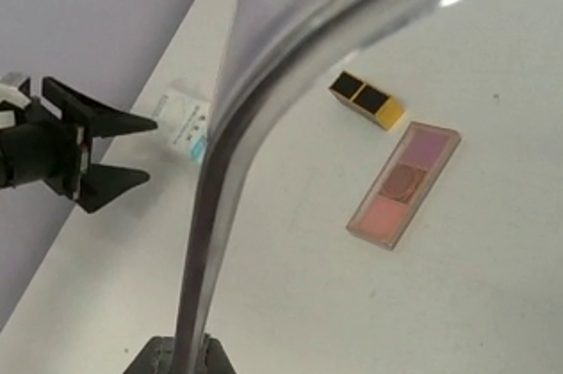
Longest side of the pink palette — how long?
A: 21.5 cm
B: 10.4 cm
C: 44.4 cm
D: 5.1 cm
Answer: B: 10.4 cm
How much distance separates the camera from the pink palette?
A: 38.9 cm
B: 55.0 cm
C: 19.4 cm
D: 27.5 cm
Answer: B: 55.0 cm
